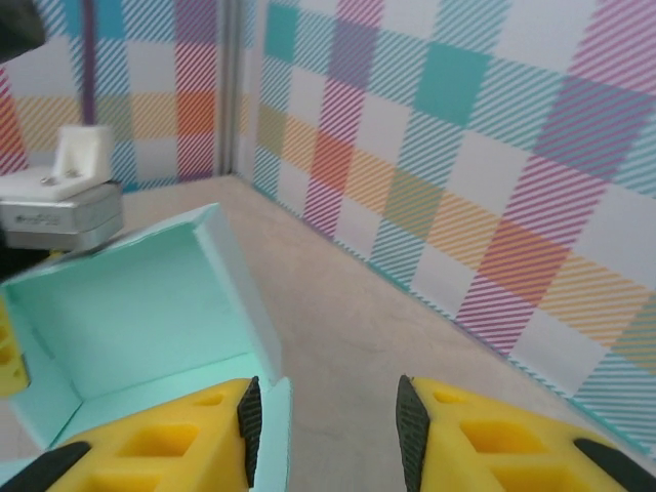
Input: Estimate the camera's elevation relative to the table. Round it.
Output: Approx. 0.37 metres
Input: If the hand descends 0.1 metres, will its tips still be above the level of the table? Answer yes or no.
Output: Yes
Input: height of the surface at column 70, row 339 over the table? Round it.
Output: Approx. 0.16 metres
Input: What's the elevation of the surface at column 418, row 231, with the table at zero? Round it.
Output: Approx. 0.09 metres
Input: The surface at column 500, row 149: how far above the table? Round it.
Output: Approx. 0.24 metres
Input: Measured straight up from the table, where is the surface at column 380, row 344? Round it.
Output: Approx. 0.00 metres
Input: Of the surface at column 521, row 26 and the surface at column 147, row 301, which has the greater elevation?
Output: The surface at column 521, row 26
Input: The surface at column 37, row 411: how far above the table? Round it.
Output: Approx. 0.14 metres
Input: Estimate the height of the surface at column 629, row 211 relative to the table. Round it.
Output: Approx. 0.23 metres
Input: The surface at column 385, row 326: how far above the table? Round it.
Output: Approx. 0.00 metres
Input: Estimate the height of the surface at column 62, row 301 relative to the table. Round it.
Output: Approx. 0.19 metres
